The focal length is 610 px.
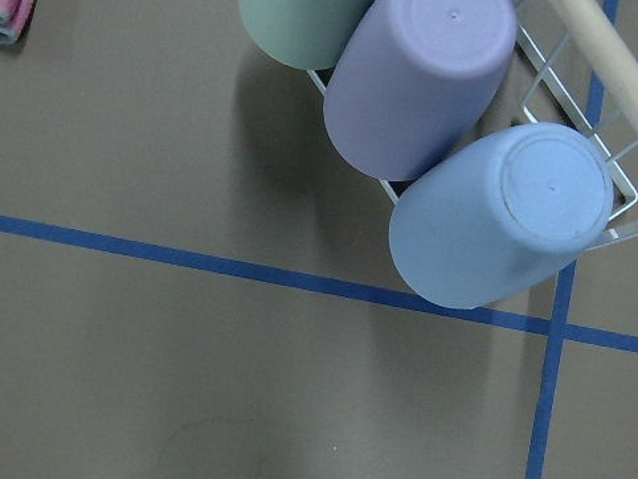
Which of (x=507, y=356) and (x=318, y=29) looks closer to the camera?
(x=318, y=29)

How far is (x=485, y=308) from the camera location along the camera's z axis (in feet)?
1.255

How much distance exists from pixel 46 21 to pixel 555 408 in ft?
1.334

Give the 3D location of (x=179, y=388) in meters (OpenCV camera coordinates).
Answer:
(-0.086, 0.092, 0.378)

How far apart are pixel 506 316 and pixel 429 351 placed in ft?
0.177

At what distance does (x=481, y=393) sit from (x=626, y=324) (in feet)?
0.343

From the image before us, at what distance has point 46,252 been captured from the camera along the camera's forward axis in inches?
15.30

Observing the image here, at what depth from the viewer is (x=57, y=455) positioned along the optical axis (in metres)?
0.374

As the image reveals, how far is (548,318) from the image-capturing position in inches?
15.04

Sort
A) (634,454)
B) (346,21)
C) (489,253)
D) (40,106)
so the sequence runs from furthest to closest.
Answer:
(40,106), (634,454), (346,21), (489,253)

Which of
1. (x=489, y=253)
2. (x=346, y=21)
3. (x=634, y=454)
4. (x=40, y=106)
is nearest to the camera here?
(x=489, y=253)

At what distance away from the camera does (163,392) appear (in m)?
0.378

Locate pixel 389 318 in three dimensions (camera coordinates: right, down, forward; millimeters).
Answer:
(45, 50, 382)

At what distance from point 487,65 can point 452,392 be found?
8.39 inches

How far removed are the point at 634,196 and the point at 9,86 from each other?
405 mm

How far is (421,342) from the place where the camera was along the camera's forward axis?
14.97 inches

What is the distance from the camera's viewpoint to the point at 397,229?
0.293 m

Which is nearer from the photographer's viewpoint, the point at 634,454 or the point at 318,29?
the point at 318,29

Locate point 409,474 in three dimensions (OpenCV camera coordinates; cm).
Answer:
(5.6, 14.6, 37.1)

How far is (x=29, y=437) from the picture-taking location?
37.5 centimetres

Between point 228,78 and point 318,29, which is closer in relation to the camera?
point 318,29

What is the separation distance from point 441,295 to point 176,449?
199 mm

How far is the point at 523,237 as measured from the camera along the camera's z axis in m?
0.229
